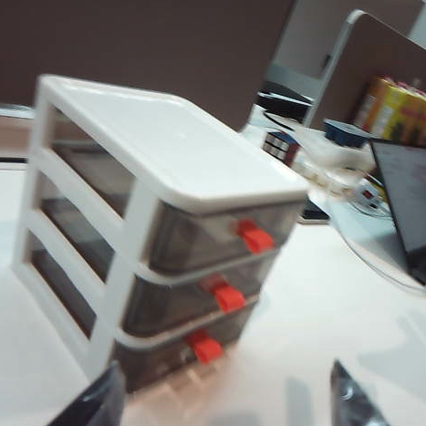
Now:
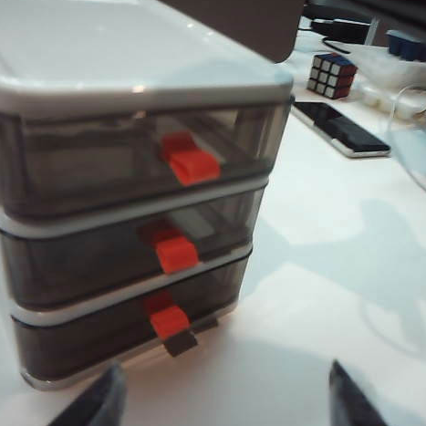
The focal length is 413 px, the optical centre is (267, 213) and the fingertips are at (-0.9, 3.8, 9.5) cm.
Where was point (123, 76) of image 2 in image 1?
[229, 184]
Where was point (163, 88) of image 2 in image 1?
[254, 194]
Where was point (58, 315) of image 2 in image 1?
[149, 341]
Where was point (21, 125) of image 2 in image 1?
[182, 214]
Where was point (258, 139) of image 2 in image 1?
[277, 220]
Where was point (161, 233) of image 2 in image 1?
[218, 284]
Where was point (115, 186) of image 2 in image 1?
[211, 252]
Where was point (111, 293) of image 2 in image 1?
[181, 326]
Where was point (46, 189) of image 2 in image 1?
[179, 252]
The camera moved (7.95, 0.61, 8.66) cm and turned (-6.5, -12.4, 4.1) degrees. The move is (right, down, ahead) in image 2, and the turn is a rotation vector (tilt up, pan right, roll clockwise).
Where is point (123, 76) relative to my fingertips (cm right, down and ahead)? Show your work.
Match in image 1: (229, 184)
Lens distortion: small
Without the rotation = (229, 184) rotated by (6.5, 12.4, -4.1) degrees = (315, 136)
Shift in x = 315 − 123 = 192 px
Pixels from centre = 315 − 267 = 48 px
Depth = (focal length × move right − pixels from centre × move ahead) / shift = (413 × 7.95 − 48 × 8.66) / 192 = (3283.35 − 415.68) / 192 = 2867.67 / 192 = 14.9 cm
Right of the camera = (x − centre x) × depth / focal length = (123 − 267) × 14.9 / 413 = -5.2 cm
Down from the camera = (y − centre y) × depth / focal length = (76 − 213) × 14.9 / 413 = -4.9 cm
Offset = (right, down, depth) − fingertips = (-5.2, -4.9, 14.9) − (-0.9, 3.8, 9.5) = (-4.3, -8.7, 5.4) cm
Is that point where the fingertips would close? no
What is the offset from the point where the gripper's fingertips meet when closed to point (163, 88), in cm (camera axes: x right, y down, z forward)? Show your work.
Match in image 1: (254, 194)
Lens distortion: small
Without the rotation = (254, 194) rotated by (6.5, 12.4, -4.1) degrees = (342, 143)
Shift in x = 342 − 163 = 179 px
Pixels from centre = 342 − 267 = 75 px
Depth = (focal length × move right − pixels from centre × move ahead) / shift = (413 × 7.95 − 75 × 8.66) / 179 = (3283.35 − 649.5) / 179 = 2633.85 / 179 = 14.7 cm
Right of the camera = (x − centre x) × depth / focal length = (163 − 267) × 14.7 / 413 = -3.7 cm
Down from the camera = (y − centre y) × depth / focal length = (88 − 213) × 14.7 / 413 = -4.4 cm
Offset = (right, down, depth) − fingertips = (-3.7, -4.4, 14.7) − (-0.9, 3.8, 9.5) = (-2.8, -8.2, 5.2) cm
Is that point where the fingertips would close? no
